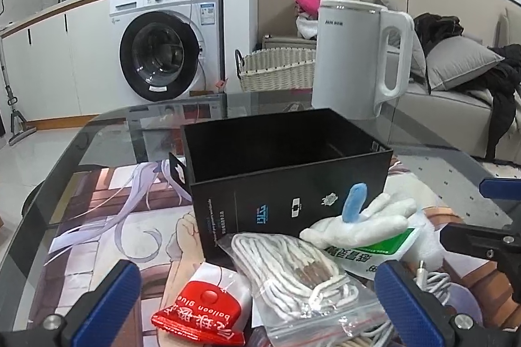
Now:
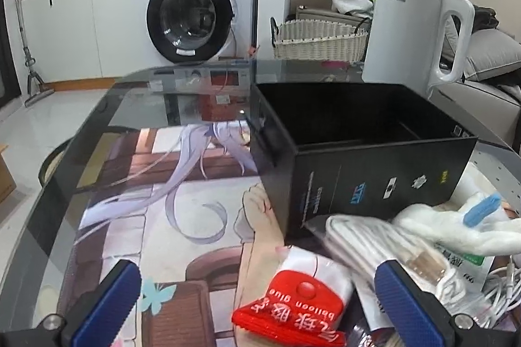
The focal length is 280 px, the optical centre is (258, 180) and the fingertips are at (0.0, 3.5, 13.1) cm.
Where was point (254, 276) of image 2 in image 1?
[178, 287]
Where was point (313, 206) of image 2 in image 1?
[220, 228]
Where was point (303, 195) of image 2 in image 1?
[207, 219]
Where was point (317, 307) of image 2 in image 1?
[216, 310]
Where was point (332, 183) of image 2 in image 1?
[232, 207]
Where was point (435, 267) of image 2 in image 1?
[322, 274]
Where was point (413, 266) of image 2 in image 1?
[298, 274]
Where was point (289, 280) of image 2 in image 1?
[195, 289]
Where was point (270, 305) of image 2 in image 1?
[177, 309]
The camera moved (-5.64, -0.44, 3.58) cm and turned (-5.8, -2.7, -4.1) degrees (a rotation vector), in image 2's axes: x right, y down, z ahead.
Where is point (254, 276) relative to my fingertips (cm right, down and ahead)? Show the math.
Match in image 1: (178, 287)
Lens distortion: too large to triangulate
Depth by eye ≈ 17.7 cm
Right of the camera ≈ -0.3 cm
Down from the camera ≈ 6.3 cm
From the fingertips = (right, down, depth) - fingertips = (-0.3, 6.3, 17.7) - (0.0, 3.5, 13.1) = (-0.3, 2.8, 4.6) cm
Between the fingers? no
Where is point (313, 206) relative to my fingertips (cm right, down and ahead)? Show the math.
Match in image 1: (220, 228)
Lens distortion: small
Without the rotation = (220, 228) rotated by (5.8, 2.7, 4.1) degrees = (231, 197)
Disparity in x = 231 - 313 = -82 px
Pixels from centre = 231 - 258 = -27 px
Depth = (focal length · move right - pixels from centre · move ahead) / disparity = (280 · (-5.64) - (-27) · 3.58) / (-82) = (-1579.2 - (-96.66)) / (-82) = -1482.54 / (-82) = 18.1 cm
Right of the camera = (x - centre x) · depth / focal length = (313 - 258) · 18.1 / 280 = 3.6 cm
Down from the camera = (y - centre y) · depth / focal length = (206 - 180) · 18.1 / 280 = 1.7 cm
From the fingertips = (right, down, depth) - fingertips = (3.6, 1.7, 18.1) - (0.0, 3.5, 13.1) = (3.6, -1.8, 5.0) cm
Between the fingers? no
